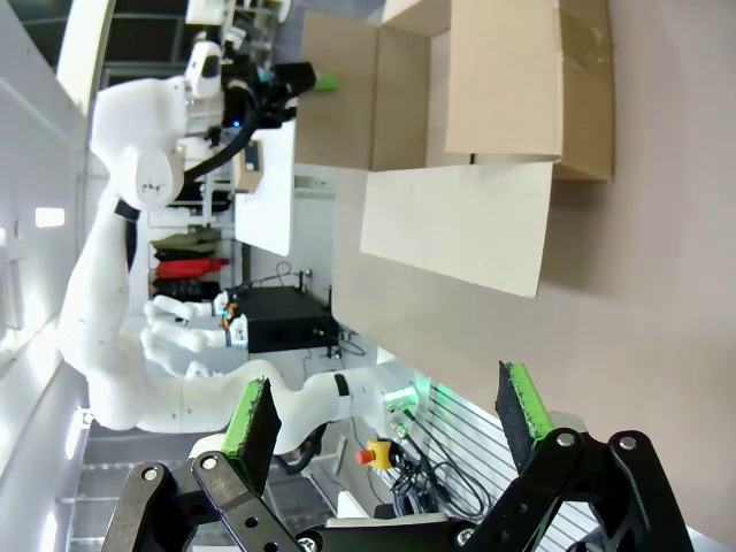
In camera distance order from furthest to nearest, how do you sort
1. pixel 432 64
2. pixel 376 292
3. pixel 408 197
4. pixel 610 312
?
1. pixel 376 292
2. pixel 432 64
3. pixel 408 197
4. pixel 610 312

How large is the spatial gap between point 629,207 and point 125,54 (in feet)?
17.69

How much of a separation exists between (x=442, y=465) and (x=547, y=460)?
2.780 feet

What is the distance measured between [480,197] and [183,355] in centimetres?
259.6

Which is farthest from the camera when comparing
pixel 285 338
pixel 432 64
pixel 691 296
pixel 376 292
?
pixel 285 338

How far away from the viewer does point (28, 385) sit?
2968mm

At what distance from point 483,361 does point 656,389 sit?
0.866 feet

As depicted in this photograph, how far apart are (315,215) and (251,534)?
3055mm

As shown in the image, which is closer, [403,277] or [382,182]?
[382,182]

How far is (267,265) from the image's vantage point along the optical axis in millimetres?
3835

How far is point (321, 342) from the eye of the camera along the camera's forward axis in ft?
8.61

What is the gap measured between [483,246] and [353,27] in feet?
1.36

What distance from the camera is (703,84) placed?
0.876 feet

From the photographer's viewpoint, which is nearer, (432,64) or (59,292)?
(432,64)

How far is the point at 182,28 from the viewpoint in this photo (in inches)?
158.41

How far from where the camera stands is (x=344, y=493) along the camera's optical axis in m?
1.08

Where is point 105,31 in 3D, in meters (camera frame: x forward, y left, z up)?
(3.601, 3.125, 3.001)

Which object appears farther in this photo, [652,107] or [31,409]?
[31,409]

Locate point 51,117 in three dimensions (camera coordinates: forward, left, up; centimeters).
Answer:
(307.9, 317.2, 166.7)

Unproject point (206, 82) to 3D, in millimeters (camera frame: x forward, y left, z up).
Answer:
(448, 200, 249)

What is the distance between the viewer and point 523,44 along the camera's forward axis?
32.7cm

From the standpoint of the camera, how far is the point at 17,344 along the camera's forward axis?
2853 millimetres

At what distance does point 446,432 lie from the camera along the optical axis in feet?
2.77
